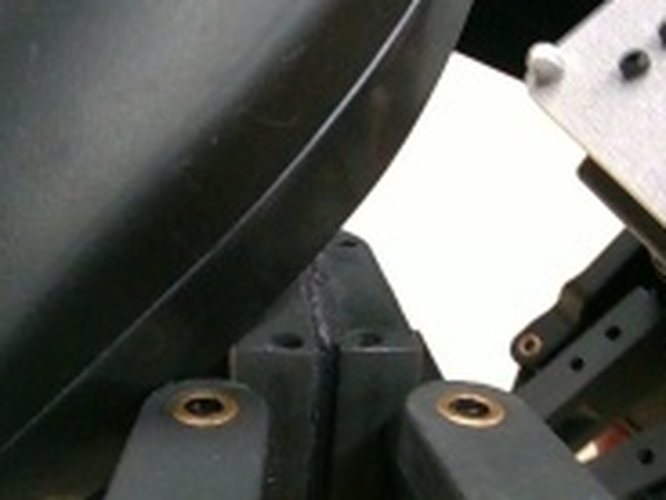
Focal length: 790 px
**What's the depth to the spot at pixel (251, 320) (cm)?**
8.7 centimetres.

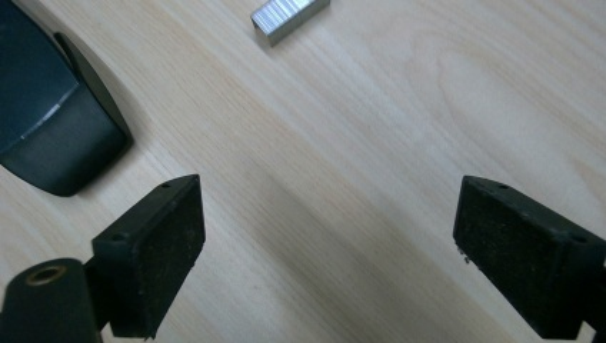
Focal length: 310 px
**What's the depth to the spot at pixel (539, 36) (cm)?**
13.2 centimetres.

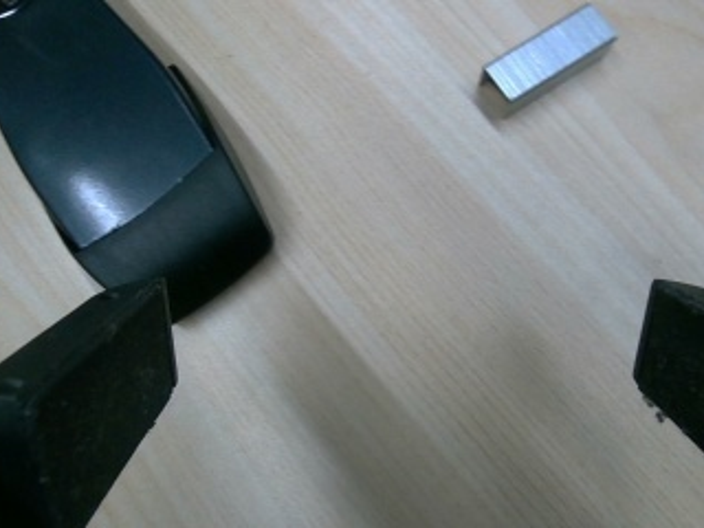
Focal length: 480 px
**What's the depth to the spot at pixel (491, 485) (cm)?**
11.9 centimetres.

